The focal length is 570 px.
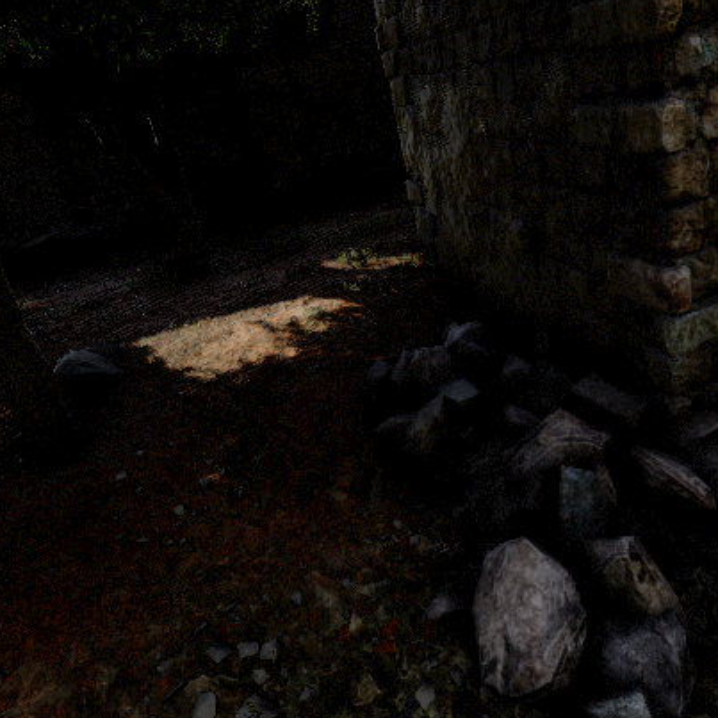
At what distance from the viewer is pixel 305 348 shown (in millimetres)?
7834

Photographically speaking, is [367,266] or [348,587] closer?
[348,587]

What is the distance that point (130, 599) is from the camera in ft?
15.9

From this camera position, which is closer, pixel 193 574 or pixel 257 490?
pixel 193 574

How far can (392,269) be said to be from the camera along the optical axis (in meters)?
10.2

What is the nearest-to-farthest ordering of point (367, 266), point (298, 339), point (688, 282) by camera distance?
point (688, 282)
point (298, 339)
point (367, 266)

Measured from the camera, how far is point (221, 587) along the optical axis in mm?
4891

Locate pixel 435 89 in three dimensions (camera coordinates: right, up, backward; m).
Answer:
(1.03, 3.63, -7.23)

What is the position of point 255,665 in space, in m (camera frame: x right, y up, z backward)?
(-0.74, -2.14, -4.42)

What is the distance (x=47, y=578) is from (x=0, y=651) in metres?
0.58

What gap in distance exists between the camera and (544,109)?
5147 mm

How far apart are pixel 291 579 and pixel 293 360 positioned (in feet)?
10.5

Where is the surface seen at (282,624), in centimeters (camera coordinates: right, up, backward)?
(-58, -196, -464)

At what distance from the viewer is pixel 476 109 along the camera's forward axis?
6360 mm

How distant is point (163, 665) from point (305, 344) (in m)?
4.30

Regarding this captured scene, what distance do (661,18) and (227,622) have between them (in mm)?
5312

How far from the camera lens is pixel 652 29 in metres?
3.57

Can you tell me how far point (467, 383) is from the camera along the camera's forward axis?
5881 millimetres

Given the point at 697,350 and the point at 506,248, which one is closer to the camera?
the point at 697,350

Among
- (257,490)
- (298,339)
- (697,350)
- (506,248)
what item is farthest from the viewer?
(298,339)

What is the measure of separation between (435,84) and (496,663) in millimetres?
6462

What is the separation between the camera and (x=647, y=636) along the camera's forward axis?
412cm

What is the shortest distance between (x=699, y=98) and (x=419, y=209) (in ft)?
19.0
